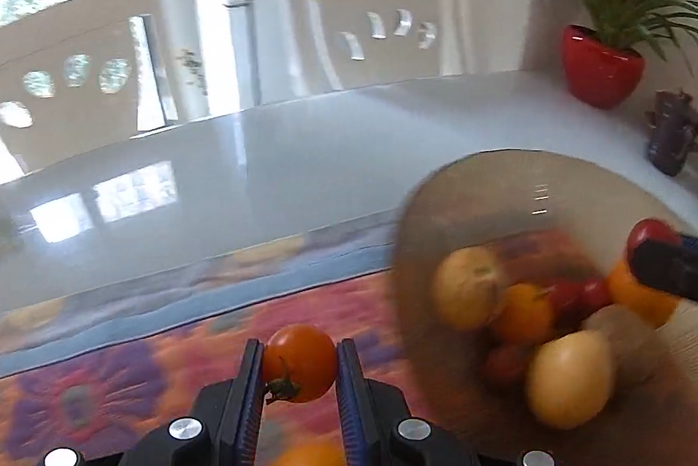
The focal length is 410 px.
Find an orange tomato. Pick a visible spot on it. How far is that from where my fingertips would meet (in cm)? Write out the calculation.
Where the fingertips would meet: at (297, 358), depth ~ 13.1 cm
Orange tomato: at (300, 371), depth ~ 10.8 cm
Forward = object depth - fingertip depth = 10.8 - 13.1 = -2.3 cm
Right of the fingertips ~ 0.1 cm
Down from the fingertips ~ -0.2 cm
Straight-line distance = sqrt(forward**2 + right**2 + down**2) = sqrt((-2.3)**2 + 0.1**2 + (-0.2)**2) = 2.3 cm
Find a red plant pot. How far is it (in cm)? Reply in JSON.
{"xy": [601, 70], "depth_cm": 46.6}
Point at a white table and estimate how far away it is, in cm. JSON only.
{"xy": [232, 159], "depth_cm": 40.3}
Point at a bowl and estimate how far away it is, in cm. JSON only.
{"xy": [495, 191], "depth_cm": 26.9}
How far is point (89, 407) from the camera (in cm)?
20.8
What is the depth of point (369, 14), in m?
0.580
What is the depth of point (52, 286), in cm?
29.1
